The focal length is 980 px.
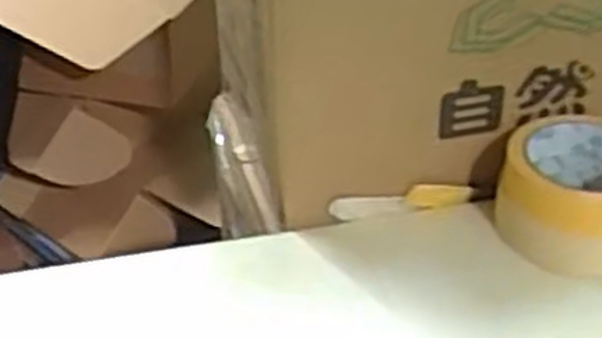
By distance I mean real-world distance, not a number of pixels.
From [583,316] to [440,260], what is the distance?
0.324 feet

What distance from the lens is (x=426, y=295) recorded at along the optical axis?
602mm

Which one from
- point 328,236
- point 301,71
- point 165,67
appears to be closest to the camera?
point 301,71

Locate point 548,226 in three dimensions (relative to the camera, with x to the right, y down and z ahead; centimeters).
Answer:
(14.7, 3.5, 59.5)

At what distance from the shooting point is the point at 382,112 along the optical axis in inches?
23.83

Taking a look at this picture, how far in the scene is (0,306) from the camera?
23.80 inches

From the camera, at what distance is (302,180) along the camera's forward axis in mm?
630

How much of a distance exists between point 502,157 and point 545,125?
1.33 inches

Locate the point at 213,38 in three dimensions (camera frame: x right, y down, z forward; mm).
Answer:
(-73, -108, 808)

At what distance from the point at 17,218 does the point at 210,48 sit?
11.38 inches

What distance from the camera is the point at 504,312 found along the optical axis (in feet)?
1.883

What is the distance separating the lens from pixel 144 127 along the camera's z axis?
89.5 centimetres

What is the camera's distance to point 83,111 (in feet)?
2.946

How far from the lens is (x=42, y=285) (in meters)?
0.610

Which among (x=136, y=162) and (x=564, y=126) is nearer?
(x=564, y=126)

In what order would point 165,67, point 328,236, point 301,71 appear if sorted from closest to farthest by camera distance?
1. point 301,71
2. point 328,236
3. point 165,67

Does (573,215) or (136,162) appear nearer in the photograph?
(573,215)

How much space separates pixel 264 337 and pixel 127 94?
338mm

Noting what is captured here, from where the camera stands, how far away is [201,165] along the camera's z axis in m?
0.870

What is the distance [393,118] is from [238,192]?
18.1cm

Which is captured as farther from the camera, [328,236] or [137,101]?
[137,101]

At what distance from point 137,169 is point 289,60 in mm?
362

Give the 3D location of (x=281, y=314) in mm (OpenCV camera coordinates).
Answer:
(-12, 92, 615)
